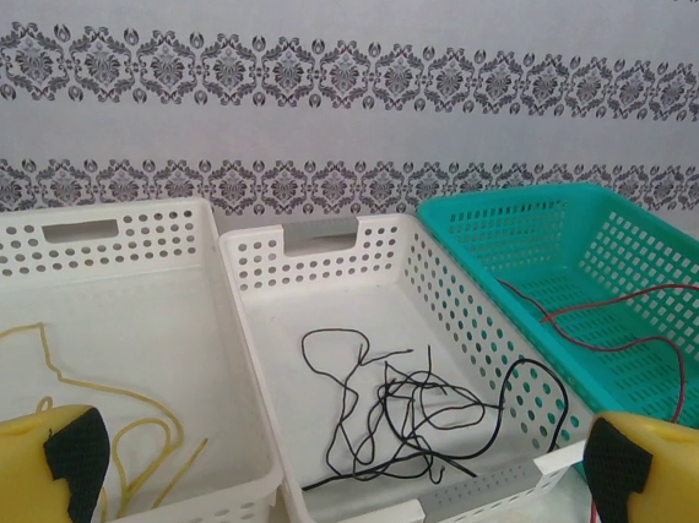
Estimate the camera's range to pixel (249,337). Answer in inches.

13.7

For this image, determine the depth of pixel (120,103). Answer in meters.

0.479

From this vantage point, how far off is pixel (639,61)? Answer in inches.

22.3

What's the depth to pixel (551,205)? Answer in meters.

0.568

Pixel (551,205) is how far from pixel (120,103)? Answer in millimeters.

485

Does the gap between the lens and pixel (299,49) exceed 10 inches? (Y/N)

Y.

